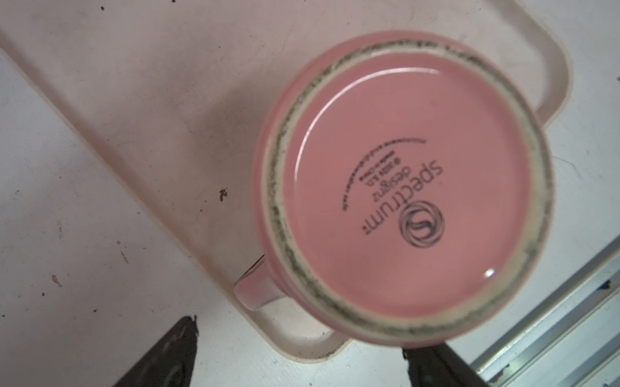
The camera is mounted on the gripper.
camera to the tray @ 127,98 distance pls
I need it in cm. That's 18.7 cm.
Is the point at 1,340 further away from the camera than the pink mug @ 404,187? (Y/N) Y
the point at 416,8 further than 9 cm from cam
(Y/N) Y
